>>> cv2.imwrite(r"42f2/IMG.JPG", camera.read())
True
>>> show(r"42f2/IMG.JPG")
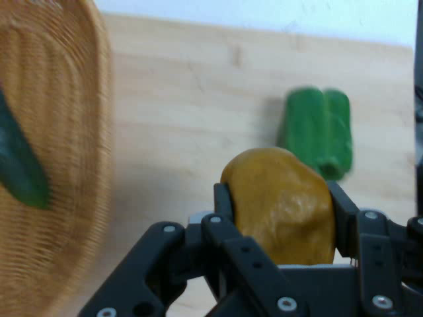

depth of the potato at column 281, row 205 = 6 inches
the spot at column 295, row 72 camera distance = 16 inches
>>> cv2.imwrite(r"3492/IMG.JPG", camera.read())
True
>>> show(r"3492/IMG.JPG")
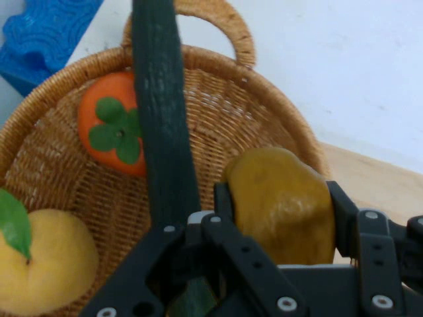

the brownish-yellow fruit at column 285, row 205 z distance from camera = 6 inches
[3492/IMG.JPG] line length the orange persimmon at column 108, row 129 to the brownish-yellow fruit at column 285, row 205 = 7 inches
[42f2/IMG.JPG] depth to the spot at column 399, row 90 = 16 inches
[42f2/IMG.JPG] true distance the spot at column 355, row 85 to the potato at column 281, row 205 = 11 inches
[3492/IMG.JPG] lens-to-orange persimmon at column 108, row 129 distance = 12 inches
